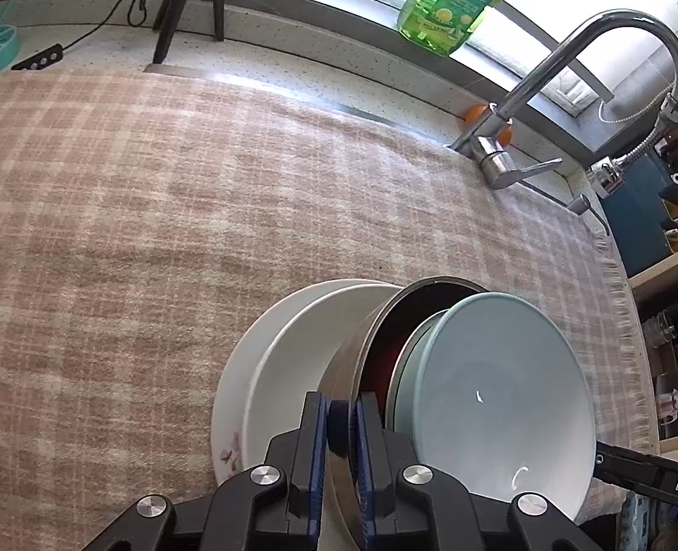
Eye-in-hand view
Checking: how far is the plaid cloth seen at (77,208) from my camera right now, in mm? Approximately 212 millimeters
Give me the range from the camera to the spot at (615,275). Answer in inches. Approximately 20.1 inches
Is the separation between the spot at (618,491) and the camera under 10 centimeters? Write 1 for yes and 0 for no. 0
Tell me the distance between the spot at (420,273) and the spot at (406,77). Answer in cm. Approximately 34.4 centimeters
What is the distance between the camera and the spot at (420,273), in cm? Approximately 30.9 centimeters
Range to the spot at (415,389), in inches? Approximately 4.3 inches
